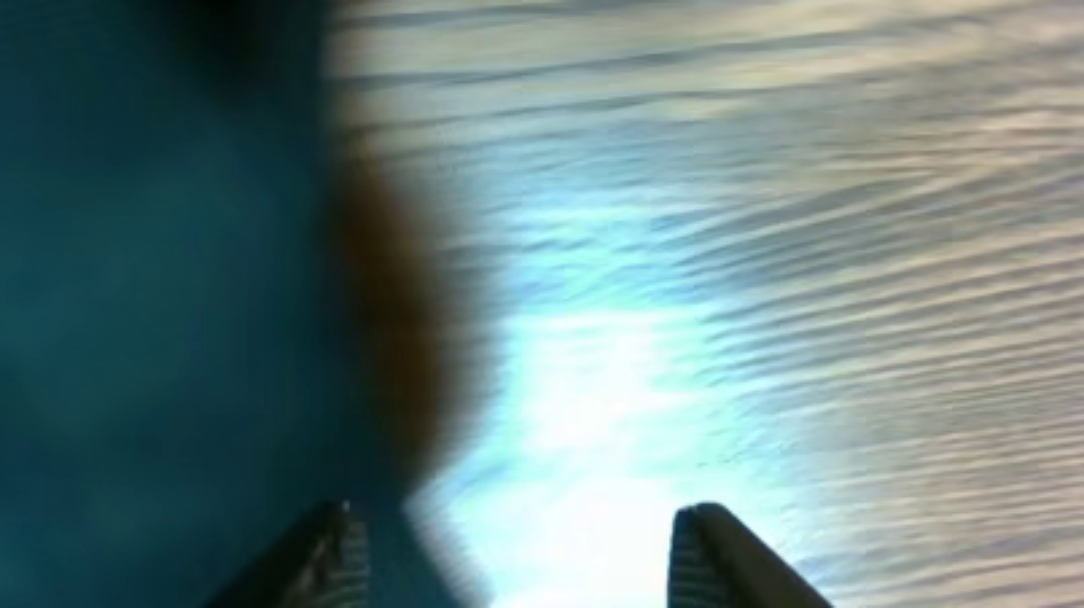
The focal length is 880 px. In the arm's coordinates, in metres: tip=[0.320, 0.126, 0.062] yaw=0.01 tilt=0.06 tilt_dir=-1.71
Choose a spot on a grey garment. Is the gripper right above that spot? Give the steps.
Grey garment: at (17, 380)
Spot straight below the gripper: (520, 236)
Offset right in the image ≈ -0.101 m
Offset up in the image ≈ -0.034 m
Image right, in the arm's axes = (cos(yaw), sin(yaw)) = (cos(0.01), sin(0.01)) = (1.000, 0.010)
Image up, in the arm's axes = (-sin(yaw), cos(yaw)) = (-0.010, 1.000)
Move = offset right * image right + offset up * image up = -0.101 * (1.000, 0.010) + (-0.034) * (-0.010, 1.000) = (-0.101, -0.035) m
Goal = tip + move = (0.320, 0.126) + (-0.101, -0.035) = (0.219, 0.091) m
Distance to move = sqrt((-0.101)^2 + (-0.035)^2) = 0.107 m
Lined up (within 0.02 m)? 0.107 >= 0.02, so no
